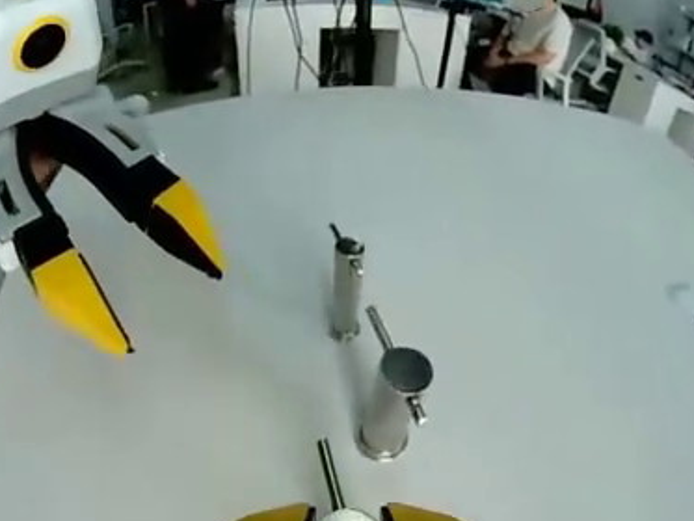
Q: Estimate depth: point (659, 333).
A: Roughly 23.7 centimetres from the viewpoint.
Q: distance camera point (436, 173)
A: Its depth is about 36.2 centimetres.
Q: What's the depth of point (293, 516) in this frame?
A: It's roughly 9.1 centimetres from the lens.
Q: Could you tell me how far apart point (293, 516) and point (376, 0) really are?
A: Roughly 223.0 centimetres in a straight line.
